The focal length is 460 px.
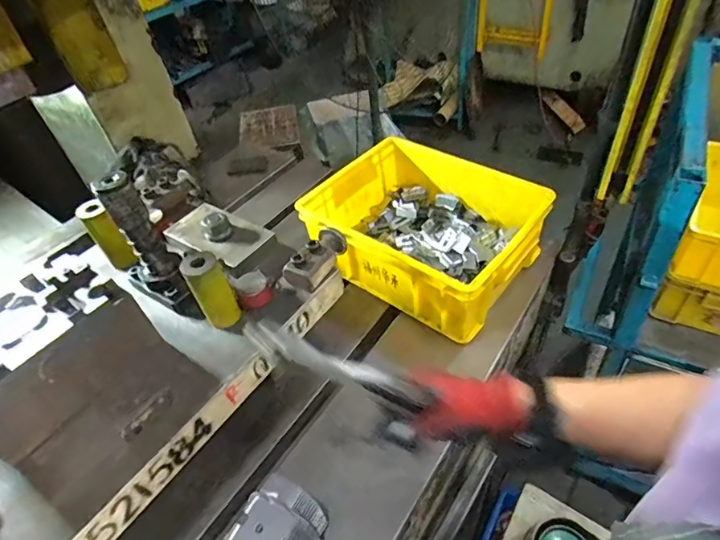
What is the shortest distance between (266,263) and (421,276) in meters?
0.22

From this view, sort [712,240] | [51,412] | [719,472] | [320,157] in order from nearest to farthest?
1. [719,472]
2. [51,412]
3. [712,240]
4. [320,157]

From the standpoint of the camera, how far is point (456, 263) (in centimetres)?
71.6

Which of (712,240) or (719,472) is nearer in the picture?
(719,472)

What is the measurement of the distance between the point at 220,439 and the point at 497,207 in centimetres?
56.6

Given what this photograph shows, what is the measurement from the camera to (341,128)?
2267 mm

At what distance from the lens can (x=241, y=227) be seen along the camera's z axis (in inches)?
27.01

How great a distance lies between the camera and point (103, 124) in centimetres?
94.5

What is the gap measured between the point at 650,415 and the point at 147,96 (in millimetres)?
1023

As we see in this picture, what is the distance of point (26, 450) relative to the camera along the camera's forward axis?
19.66 inches

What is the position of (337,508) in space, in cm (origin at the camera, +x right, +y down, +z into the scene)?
(-2.6, 29.4, 57.5)

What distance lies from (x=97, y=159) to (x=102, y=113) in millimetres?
135

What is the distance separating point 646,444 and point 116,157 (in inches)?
39.15

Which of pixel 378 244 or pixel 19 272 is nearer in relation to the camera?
pixel 378 244

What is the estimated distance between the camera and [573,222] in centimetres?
88.0

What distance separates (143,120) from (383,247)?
640mm

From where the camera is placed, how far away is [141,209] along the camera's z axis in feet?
1.83

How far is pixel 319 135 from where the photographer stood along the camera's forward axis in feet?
7.60

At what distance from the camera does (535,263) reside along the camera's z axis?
30.60 inches

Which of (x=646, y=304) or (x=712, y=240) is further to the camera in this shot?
(x=646, y=304)

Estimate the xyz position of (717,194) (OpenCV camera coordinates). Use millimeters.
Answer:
(859, -181, 1048)

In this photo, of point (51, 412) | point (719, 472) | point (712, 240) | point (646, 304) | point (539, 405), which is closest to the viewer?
point (719, 472)

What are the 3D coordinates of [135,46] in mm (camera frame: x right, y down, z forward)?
(-425, -427, 918)
